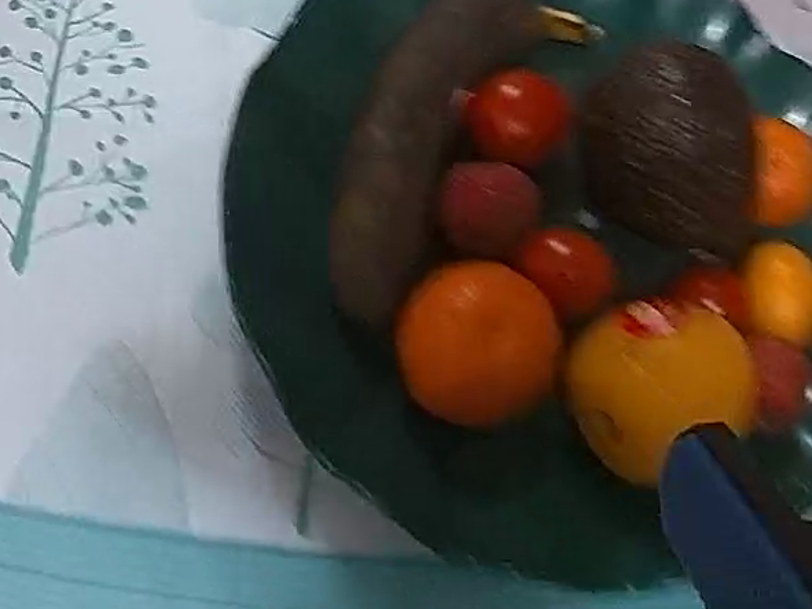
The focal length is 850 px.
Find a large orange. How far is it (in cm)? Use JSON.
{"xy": [478, 330], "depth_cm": 22.0}
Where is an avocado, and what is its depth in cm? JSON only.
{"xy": [668, 150], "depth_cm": 23.5}
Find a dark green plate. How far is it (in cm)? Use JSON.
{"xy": [524, 498], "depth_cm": 22.7}
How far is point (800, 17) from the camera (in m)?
0.341
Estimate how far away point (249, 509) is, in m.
0.231
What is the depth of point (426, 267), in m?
0.248
